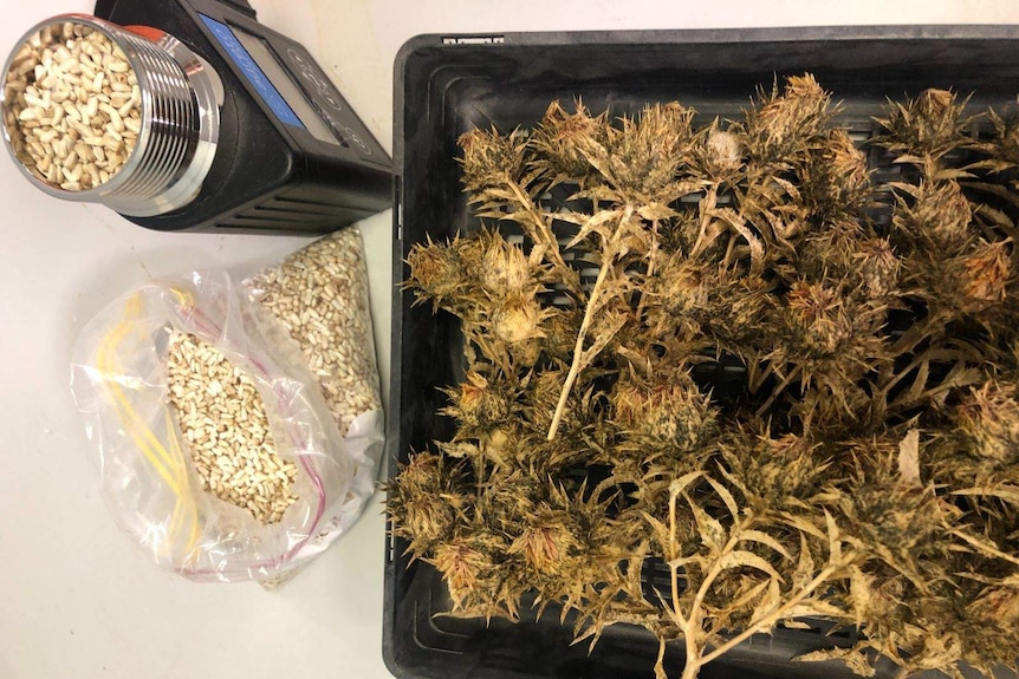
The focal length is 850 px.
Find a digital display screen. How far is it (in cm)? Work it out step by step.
Position in the image: (270, 79)
Opposite edges: (203, 14), (330, 143)
Apparent size = √((330 - 203)² + (143 - 14)²) = 181 px
Physical size ≈ 7.3 cm
Distance from the camera = focal length · physical size / apparent size = 850 · 7.3 / 181 = 34.3 cm
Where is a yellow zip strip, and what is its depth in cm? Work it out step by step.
Position in the image: (145, 432)
Opposite edges: (124, 305), (190, 550)
Apparent size = √((190 - 124)² + (550 - 305)²) = 254 px
Physical size ≈ 11.4 cm
Distance from the camera = focal length · physical size / apparent size = 850 · 11.4 / 254 = 38.1 cm
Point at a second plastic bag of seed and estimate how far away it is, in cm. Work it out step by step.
Position in the image: (227, 423)
Opposite edges: (135, 288), (317, 553)
Apparent size = √((317 - 135)² + (553 - 288)²) = 321 px
Physical size ≈ 14.4 cm
Distance from the camera = focal length · physical size / apparent size = 850 · 14.4 / 321 = 38.1 cm
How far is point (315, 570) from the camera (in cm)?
42.1
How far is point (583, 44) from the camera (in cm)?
32.4
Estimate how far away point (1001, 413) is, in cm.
24.1
